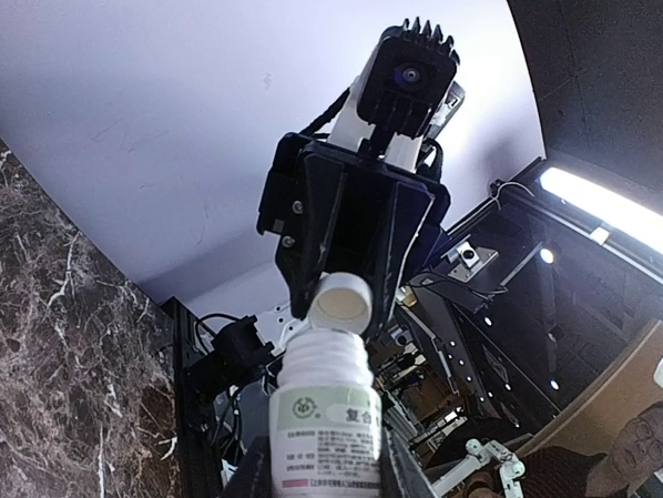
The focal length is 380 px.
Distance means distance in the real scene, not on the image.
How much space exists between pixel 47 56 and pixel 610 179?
118.36 inches

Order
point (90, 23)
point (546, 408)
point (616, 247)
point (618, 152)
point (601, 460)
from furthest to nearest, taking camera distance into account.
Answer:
point (546, 408)
point (618, 152)
point (601, 460)
point (616, 247)
point (90, 23)

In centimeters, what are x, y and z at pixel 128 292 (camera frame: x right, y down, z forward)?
(-32.9, 7.0, 55.4)

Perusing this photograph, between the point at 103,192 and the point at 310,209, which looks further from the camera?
the point at 103,192

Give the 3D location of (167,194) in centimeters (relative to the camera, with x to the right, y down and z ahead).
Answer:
(-28.7, -9.6, 62.3)

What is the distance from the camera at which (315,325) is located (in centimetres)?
14.0

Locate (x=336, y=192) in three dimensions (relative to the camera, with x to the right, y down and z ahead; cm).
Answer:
(0.2, -2.6, 17.1)

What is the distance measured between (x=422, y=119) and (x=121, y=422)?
1.375 ft

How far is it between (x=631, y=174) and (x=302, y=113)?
2.86m

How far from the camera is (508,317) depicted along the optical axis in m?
4.85

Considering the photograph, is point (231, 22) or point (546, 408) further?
point (546, 408)

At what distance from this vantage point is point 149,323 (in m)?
0.56

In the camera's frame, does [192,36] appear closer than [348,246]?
No

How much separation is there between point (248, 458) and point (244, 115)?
0.62m

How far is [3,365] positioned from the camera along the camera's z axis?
0.795 ft

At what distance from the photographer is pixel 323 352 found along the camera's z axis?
0.09 m

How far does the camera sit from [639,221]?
1.719 ft

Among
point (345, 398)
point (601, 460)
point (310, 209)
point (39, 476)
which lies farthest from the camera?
point (601, 460)

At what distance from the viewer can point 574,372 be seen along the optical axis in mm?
3837

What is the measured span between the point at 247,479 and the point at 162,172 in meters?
0.62

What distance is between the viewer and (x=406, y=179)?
0.20 metres

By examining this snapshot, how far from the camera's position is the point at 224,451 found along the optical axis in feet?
1.63

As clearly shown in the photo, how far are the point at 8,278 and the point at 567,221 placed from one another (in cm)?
90.5
